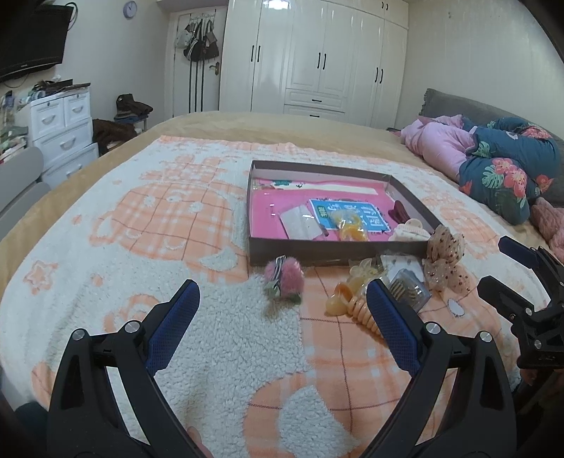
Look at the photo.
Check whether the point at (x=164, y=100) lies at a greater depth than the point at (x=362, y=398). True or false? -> True.
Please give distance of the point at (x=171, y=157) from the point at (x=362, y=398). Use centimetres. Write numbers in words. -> Fifty-six centimetres.
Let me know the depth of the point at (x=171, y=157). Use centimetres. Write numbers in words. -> Forty-seven centimetres.
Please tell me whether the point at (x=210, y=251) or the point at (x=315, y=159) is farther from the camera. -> The point at (x=315, y=159).
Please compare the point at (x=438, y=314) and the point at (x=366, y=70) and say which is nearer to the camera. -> The point at (x=438, y=314).
